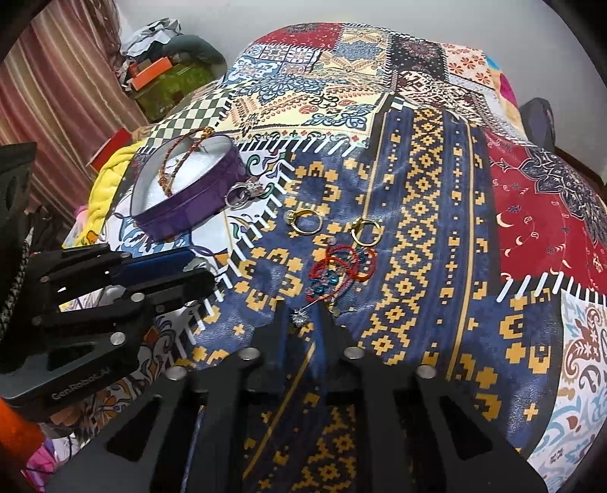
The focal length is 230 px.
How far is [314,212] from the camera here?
0.509ft

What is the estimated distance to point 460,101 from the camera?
30.2 centimetres

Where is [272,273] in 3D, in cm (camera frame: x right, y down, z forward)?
(-1.3, 1.3, 13.5)

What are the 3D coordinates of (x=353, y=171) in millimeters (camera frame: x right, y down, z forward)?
(39, -54, 149)

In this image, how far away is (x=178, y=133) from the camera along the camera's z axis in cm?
24.8

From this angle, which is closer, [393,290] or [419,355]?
[419,355]

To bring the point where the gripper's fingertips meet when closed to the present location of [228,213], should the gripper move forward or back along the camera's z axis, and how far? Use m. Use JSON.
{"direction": "forward", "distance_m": 0.039}

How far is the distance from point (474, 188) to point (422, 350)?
0.371 ft

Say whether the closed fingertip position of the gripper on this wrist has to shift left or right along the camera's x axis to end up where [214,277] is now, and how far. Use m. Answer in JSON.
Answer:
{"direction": "left", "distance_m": 0.052}

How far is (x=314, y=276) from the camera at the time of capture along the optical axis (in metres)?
0.130

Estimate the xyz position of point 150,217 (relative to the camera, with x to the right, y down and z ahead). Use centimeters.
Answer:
(-10.6, -2.4, 14.5)

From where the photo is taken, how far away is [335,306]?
0.119 meters

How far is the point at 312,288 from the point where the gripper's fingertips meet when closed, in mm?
18

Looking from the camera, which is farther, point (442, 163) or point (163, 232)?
point (163, 232)

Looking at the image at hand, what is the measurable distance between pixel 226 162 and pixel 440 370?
17.6 centimetres

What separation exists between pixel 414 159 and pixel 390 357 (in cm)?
12.4

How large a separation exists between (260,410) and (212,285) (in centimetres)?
7.7

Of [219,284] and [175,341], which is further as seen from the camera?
[219,284]

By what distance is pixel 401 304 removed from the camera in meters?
0.110

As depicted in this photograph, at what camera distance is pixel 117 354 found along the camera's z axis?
0.064 metres

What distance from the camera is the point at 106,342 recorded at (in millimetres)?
64

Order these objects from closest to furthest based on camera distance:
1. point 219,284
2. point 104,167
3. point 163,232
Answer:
point 219,284 → point 163,232 → point 104,167

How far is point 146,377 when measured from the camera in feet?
0.350

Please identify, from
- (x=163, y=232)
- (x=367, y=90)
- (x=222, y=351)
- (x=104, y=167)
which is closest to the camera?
(x=222, y=351)

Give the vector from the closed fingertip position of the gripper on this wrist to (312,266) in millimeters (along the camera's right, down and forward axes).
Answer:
(8, -28, 4)

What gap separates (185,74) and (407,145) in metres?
1.688

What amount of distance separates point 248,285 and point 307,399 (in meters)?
0.071
